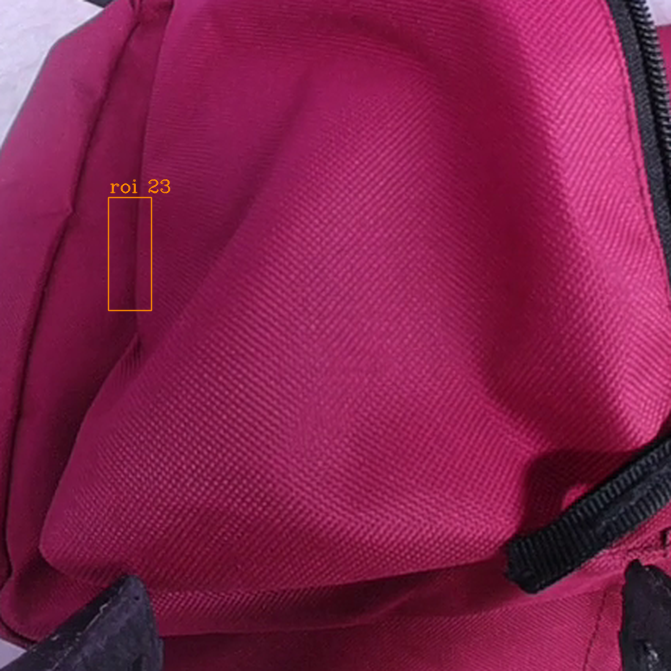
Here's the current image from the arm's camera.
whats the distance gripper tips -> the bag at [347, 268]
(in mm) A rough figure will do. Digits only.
63
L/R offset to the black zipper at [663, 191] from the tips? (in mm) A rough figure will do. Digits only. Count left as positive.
-49
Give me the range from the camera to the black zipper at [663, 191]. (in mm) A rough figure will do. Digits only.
89
